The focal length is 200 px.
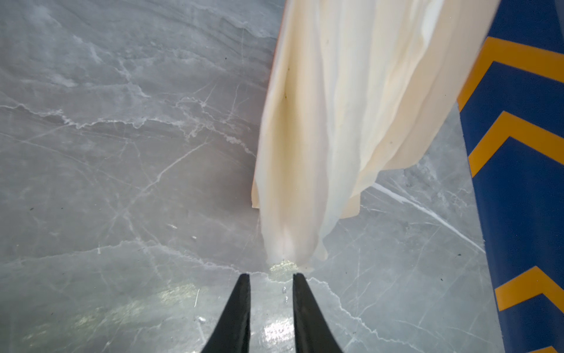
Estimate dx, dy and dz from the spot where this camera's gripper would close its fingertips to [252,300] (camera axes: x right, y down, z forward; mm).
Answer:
(-16, 42, 55)

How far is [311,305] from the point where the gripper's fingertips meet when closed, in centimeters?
2.7

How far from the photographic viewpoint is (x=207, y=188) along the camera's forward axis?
149 millimetres

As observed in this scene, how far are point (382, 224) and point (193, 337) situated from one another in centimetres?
17.2

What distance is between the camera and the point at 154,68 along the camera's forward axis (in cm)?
14.6

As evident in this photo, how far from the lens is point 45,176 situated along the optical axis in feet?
0.419

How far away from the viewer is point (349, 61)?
6.2 cm

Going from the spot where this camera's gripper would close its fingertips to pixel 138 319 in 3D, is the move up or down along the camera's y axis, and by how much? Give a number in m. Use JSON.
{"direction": "down", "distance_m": 0.044}

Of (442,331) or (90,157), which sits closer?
(90,157)

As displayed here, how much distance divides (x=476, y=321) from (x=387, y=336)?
10.3cm

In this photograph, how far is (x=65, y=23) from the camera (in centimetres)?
13.6

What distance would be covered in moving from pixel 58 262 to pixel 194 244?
81 millimetres

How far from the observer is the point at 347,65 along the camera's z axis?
0.203ft

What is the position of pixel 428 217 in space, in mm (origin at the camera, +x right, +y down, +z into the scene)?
(148, 42, 191)

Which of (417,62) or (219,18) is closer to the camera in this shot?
(417,62)

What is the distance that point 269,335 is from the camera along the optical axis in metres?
0.151

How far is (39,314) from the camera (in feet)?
0.401

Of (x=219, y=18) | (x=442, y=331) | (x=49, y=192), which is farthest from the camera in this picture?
(x=442, y=331)

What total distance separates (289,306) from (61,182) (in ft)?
0.589

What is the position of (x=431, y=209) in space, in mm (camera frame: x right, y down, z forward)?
(152, 35, 192)

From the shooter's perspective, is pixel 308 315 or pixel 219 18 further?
pixel 219 18

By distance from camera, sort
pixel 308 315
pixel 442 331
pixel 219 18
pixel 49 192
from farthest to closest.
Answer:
pixel 442 331
pixel 219 18
pixel 49 192
pixel 308 315

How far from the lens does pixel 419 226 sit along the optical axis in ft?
0.616

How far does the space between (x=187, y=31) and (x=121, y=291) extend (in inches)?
7.13

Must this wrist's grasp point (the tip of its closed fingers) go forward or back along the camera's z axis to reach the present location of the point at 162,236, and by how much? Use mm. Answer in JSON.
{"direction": "forward", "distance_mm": 46}

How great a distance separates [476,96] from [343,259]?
0.863 feet

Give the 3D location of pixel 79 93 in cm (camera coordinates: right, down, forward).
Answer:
(-13.4, -4.9, 13.5)
